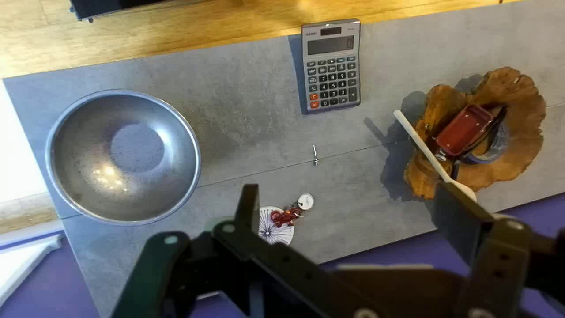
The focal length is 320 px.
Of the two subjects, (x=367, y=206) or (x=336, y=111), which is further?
(x=367, y=206)

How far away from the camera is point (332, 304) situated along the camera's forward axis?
7.2 centimetres

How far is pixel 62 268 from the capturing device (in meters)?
0.795

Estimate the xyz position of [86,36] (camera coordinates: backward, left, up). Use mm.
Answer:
(-1116, 685, 426)

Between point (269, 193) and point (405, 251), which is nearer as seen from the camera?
point (269, 193)

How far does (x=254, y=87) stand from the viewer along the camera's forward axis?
544mm

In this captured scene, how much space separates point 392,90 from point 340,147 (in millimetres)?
144

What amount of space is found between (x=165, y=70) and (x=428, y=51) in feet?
1.531

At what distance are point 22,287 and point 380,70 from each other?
3.005 feet

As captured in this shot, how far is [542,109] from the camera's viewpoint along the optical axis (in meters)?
0.618

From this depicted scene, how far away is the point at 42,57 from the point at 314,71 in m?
1.057

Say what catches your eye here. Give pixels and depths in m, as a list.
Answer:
- white disc (269, 225): 0.613 m
- metal bowl (137, 149): 0.514 m
- wooden spoon (426, 148): 0.570 m
- red trinket (285, 216): 0.611 m
- wooden bowl (521, 132): 0.639 m
- grey table (239, 101): 0.543 m

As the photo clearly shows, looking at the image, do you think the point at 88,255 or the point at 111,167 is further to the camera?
the point at 88,255

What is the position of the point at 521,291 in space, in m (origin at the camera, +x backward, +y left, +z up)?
(-0.079, -0.058, -0.032)

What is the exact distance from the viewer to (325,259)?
671mm

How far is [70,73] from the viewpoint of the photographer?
473 millimetres

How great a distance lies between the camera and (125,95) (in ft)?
1.418

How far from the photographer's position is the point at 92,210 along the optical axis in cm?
45.8
